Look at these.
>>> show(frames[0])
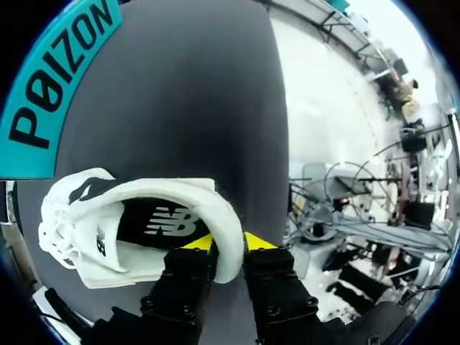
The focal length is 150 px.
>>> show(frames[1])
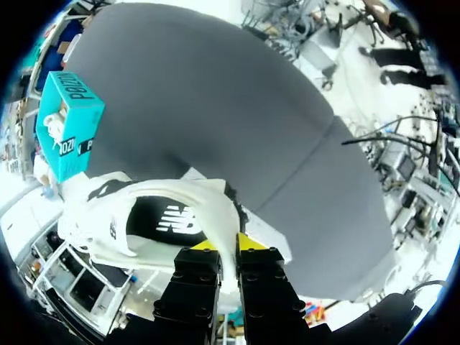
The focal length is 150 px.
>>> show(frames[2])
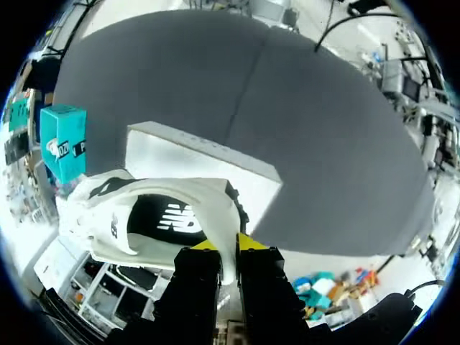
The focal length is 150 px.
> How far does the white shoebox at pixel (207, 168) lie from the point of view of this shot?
Estimated at 30.8 cm.
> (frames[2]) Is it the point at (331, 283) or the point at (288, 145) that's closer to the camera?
Closer: the point at (288, 145)
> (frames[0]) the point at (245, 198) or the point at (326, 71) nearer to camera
The point at (245, 198) is closer to the camera.
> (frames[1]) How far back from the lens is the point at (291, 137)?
It's roughly 35.7 cm from the lens.
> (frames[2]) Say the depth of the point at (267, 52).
28.0 cm or so.
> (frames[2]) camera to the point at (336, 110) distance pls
31.5 cm from the camera.
